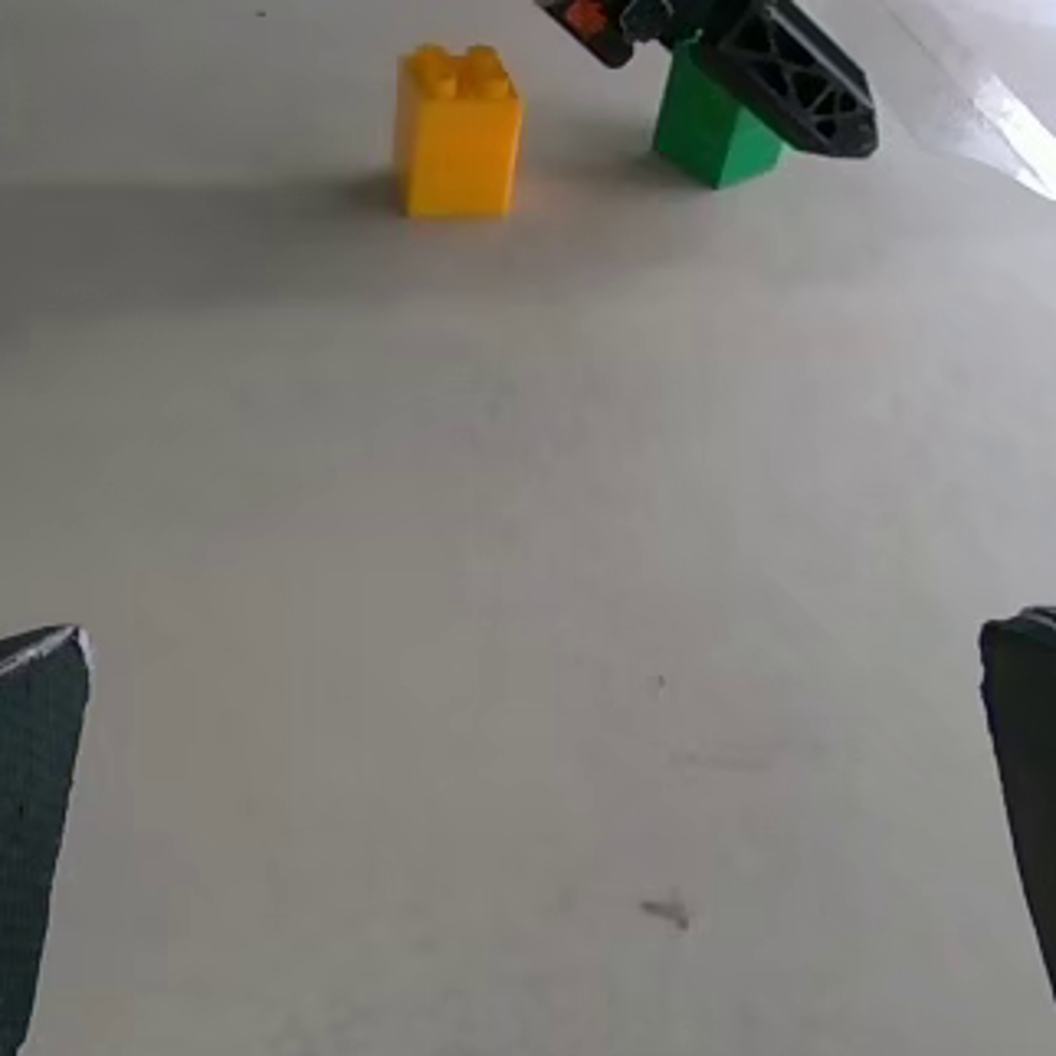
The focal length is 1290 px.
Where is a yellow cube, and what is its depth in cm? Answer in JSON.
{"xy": [460, 106], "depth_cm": 35.1}
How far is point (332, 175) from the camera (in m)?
0.380
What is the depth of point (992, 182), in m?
0.418
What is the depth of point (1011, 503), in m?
0.303
